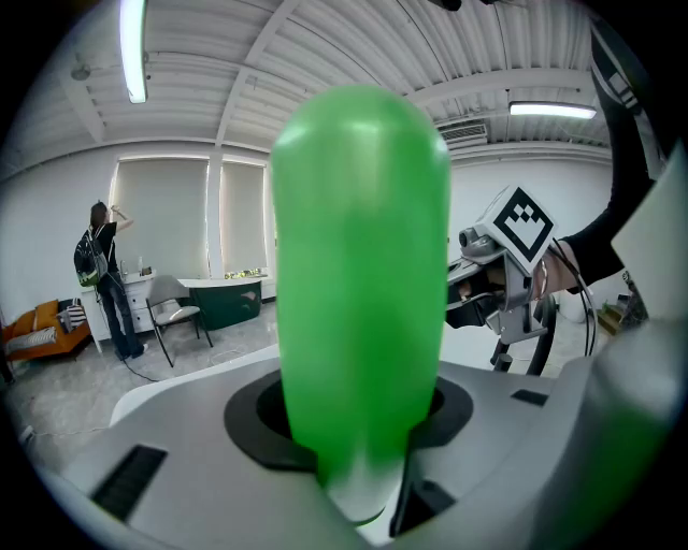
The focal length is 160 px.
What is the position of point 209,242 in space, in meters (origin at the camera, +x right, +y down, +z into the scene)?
(-2.056, -0.482, 2.001)

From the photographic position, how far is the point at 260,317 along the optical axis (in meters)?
2.090

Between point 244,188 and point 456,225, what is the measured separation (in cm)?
381.4

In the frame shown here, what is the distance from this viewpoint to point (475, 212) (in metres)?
2.295

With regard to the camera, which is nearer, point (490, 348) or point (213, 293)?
point (490, 348)

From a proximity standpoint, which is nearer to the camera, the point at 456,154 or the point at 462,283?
the point at 462,283

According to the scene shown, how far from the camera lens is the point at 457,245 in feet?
8.610

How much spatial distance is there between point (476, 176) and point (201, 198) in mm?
4532

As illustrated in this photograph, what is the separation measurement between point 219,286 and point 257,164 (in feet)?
7.416

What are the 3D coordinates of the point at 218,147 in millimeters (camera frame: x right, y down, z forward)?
(-2029, -2028, 1797)

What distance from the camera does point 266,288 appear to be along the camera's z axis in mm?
2682

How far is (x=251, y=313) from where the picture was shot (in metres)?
2.023

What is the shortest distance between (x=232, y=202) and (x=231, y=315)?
5.997 ft

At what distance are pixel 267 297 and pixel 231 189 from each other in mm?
1953

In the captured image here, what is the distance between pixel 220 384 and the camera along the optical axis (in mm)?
378

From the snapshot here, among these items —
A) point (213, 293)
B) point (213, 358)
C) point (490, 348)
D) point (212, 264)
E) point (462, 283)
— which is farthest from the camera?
point (212, 264)

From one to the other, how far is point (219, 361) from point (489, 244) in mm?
1794

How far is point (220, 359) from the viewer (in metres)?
1.158

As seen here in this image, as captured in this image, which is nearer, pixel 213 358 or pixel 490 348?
pixel 490 348

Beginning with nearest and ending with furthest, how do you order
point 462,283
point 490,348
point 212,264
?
point 462,283 < point 490,348 < point 212,264

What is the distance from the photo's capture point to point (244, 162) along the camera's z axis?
2.237 metres

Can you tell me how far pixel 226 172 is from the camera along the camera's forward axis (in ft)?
6.810

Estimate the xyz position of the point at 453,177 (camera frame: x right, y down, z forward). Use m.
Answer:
(1.972, -1.777, 2.408)
